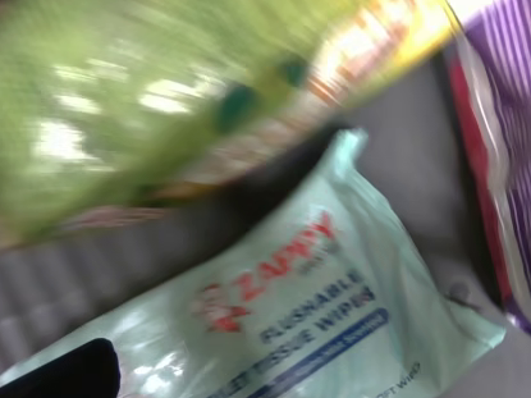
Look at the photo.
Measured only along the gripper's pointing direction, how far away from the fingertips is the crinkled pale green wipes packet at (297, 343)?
Approx. 1.8 cm.
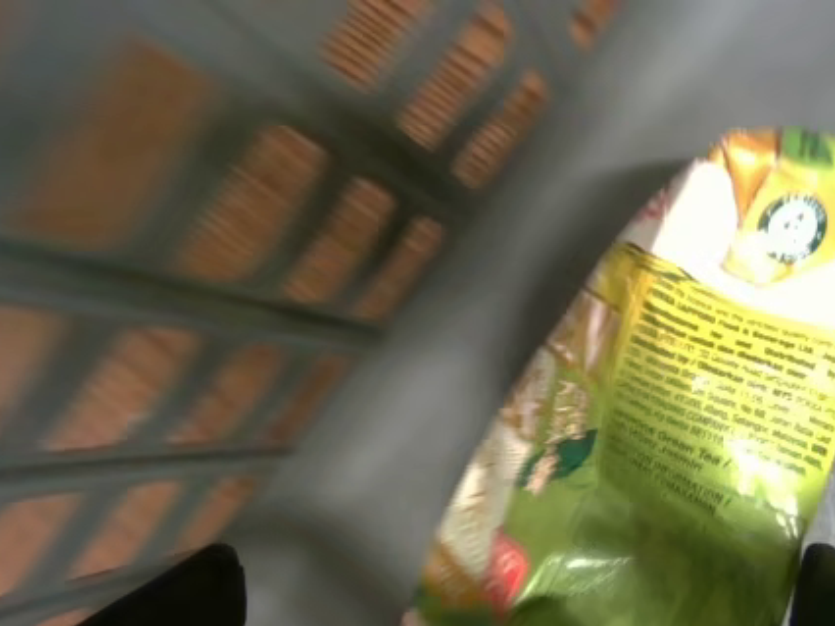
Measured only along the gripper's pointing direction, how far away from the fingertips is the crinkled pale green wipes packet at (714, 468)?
Approx. 0.6 cm.
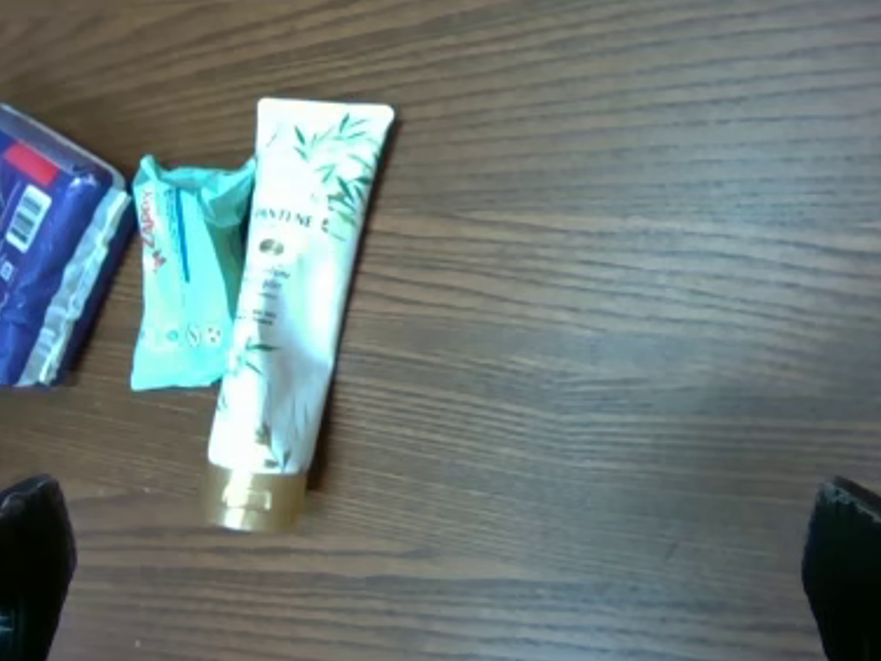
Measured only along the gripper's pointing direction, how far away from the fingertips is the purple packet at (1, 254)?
Approx. 29.0 cm.
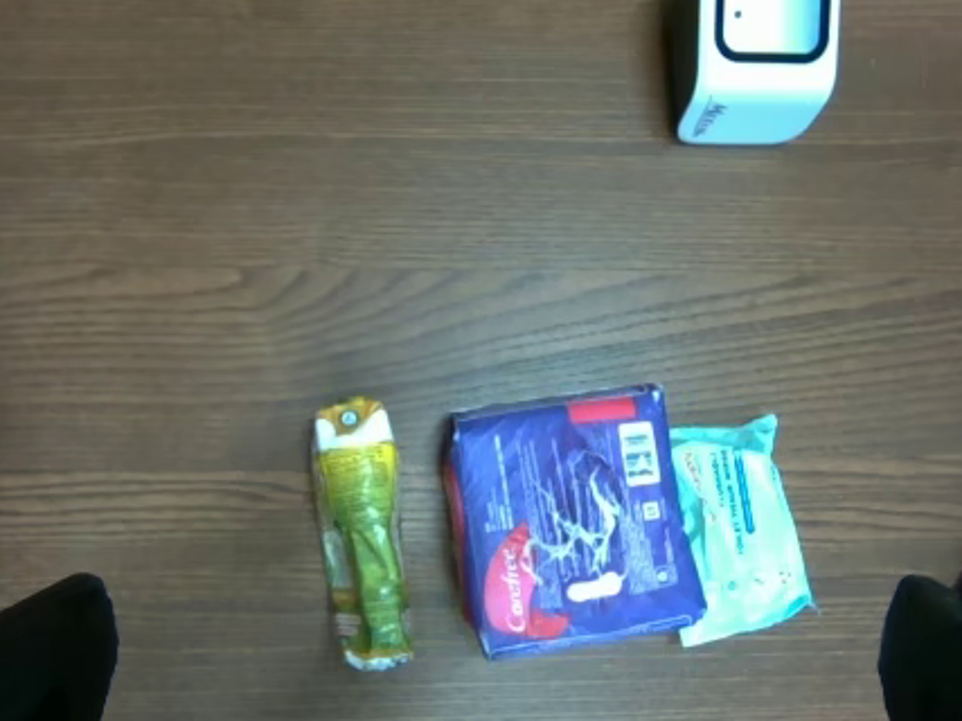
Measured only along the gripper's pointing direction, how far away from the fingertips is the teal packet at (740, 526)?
Approx. 26.0 cm.
